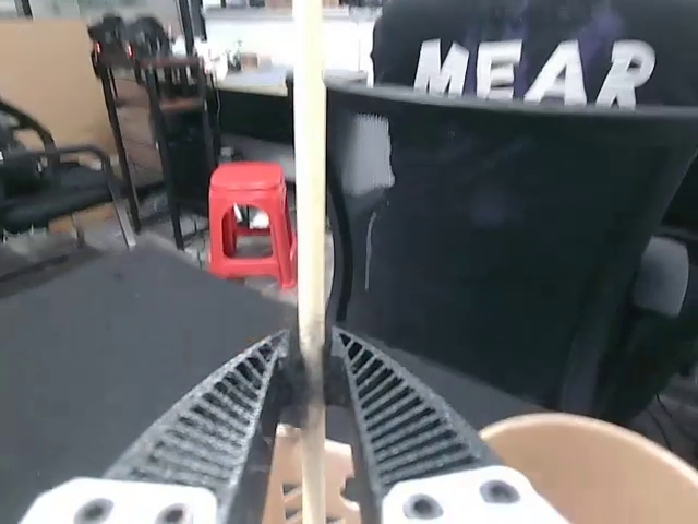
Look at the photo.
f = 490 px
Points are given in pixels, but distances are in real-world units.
Please give distance of point x=528, y=229 from point x=656, y=378.
43.0 centimetres
Tell me the distance between the camera and point x=656, y=378.
79.6 centimetres
How far from point x=152, y=37 is point x=170, y=207?
58.7 centimetres
Find the real distance, not the image one, between point x=141, y=364 and point x=488, y=403.
29.7 centimetres
How do point x=528, y=229 and point x=488, y=403 compare, which is closer to the camera?
point x=488, y=403
Which one is closer up, point x=141, y=364 or point x=152, y=37?
point x=141, y=364
